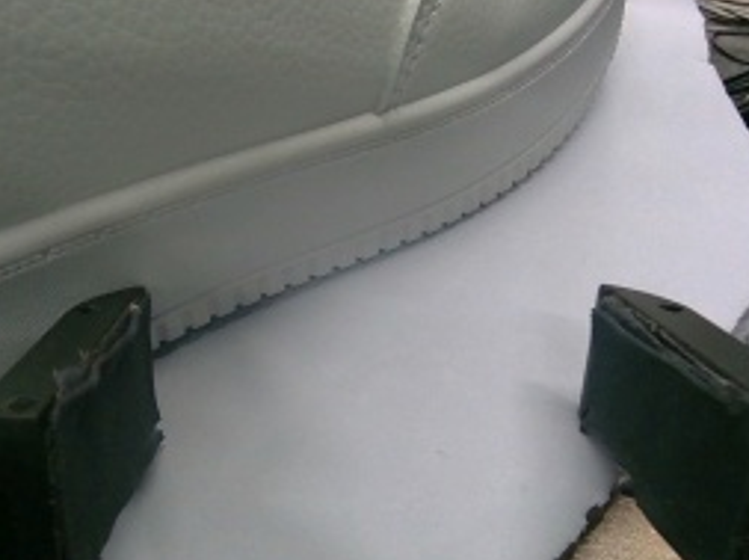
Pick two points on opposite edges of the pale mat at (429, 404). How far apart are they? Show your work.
Actual size ≈ 6.3 cm
Edges: (320, 281), (560, 552)
Size in pixels = √((560 - 320)² + (552 - 281)²) = 362 px
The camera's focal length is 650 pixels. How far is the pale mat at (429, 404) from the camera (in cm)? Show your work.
Distance = focal length × actual size / size in pixels = 650 × 6.3 / 362 = 11.3 cm
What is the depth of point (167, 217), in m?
0.097
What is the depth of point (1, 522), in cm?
6.2
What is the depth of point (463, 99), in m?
0.119
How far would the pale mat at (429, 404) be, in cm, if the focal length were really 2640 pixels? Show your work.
Distance = focal length × actual size / size in pixels = 2640 × 6.3 / 362 = 45.9 cm
